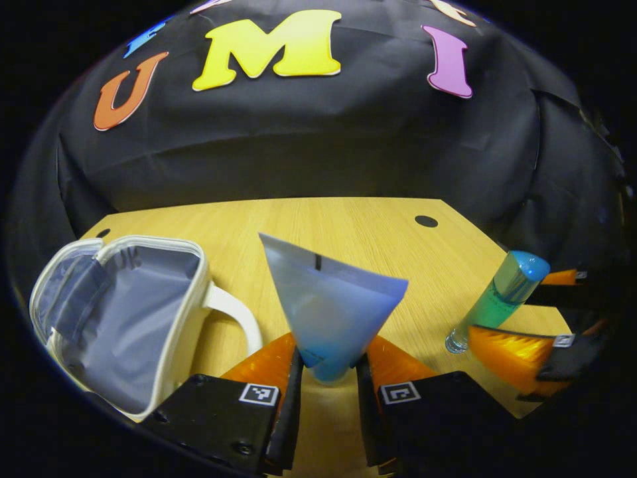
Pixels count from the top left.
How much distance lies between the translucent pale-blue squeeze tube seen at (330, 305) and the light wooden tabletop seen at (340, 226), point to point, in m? 0.325
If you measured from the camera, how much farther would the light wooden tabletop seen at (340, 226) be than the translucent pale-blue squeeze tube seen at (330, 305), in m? 0.318
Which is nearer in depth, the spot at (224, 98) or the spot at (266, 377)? spot at (266, 377)
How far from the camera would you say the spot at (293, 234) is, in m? 0.370
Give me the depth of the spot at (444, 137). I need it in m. 0.381
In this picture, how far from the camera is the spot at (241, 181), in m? 0.448
